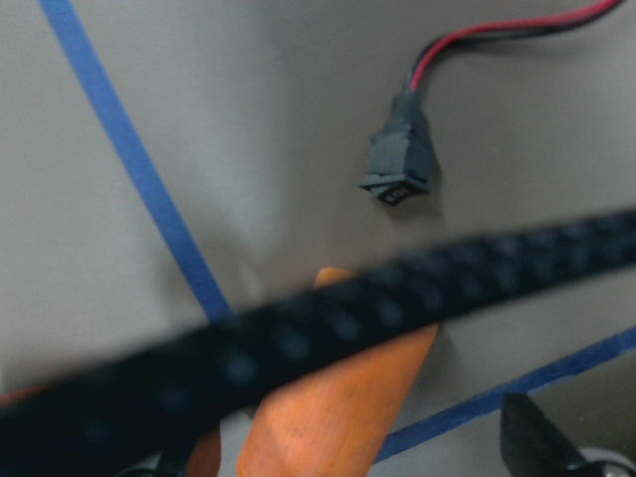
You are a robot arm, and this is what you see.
Query: Give the depth of the point at (595,194) relative to the camera. I need it in metres.
Result: 0.182 m
Query: Give the depth of the point at (336,452) relative to the camera. I need it in metres.
Result: 0.153 m
Query: Give the depth of the point at (460,388) relative to the camera. I need it in metres.
Result: 0.196 m
Query: Give the depth of the point at (462,218) relative to the camera. I need it in metres.
Result: 0.182 m
